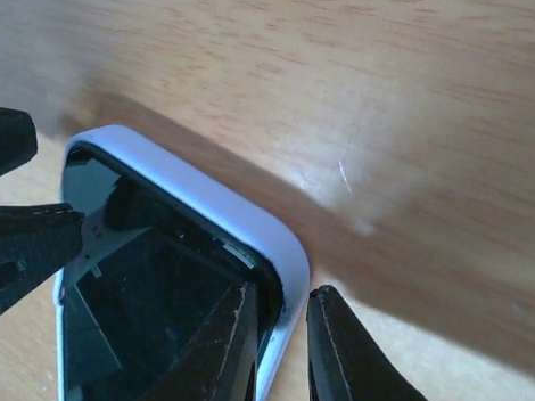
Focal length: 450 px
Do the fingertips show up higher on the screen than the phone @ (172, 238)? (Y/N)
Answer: N.
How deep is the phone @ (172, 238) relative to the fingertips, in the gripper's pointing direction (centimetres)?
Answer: The phone @ (172, 238): 1.6 cm.
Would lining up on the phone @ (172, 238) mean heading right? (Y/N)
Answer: N
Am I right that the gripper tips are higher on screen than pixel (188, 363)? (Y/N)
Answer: Y.
